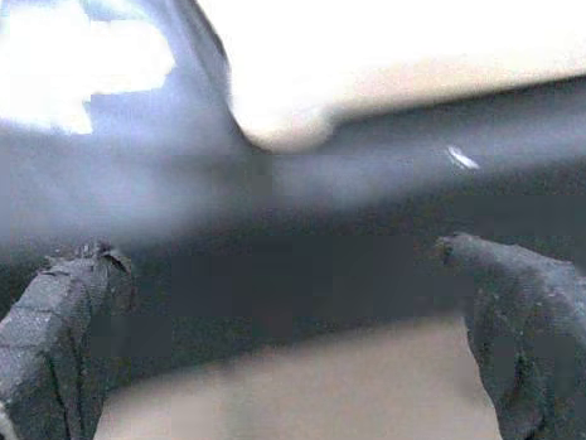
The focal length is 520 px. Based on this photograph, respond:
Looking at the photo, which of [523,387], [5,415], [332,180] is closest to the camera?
[5,415]

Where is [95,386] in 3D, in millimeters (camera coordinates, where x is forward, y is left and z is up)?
(80, 31, -26)

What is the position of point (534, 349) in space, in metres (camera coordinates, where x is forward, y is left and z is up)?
(0.078, -0.035, -0.019)

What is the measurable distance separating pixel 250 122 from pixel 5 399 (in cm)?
21.7

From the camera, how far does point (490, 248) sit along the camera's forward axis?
95mm

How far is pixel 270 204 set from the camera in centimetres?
23.3

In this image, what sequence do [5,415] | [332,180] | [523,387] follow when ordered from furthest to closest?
[332,180], [523,387], [5,415]

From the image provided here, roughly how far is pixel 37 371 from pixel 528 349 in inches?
2.74

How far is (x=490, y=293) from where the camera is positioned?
0.298 ft

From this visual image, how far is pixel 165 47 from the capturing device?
0.32 metres

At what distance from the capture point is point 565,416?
0.07m

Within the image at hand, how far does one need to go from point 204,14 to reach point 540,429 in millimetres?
336

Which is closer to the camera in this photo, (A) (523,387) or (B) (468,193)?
(A) (523,387)

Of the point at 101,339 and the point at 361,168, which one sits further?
the point at 361,168

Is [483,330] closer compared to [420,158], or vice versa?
[483,330]

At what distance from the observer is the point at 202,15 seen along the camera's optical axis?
0.35 meters

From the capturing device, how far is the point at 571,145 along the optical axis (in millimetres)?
271

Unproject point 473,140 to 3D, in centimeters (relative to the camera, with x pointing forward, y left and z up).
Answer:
(26.6, -9.0, 4.0)

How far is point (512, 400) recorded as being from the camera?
84 millimetres

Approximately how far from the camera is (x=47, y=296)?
75 millimetres

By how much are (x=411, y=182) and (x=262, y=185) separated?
6.9 centimetres

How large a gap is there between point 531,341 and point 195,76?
0.26 meters

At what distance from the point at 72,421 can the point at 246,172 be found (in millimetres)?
181
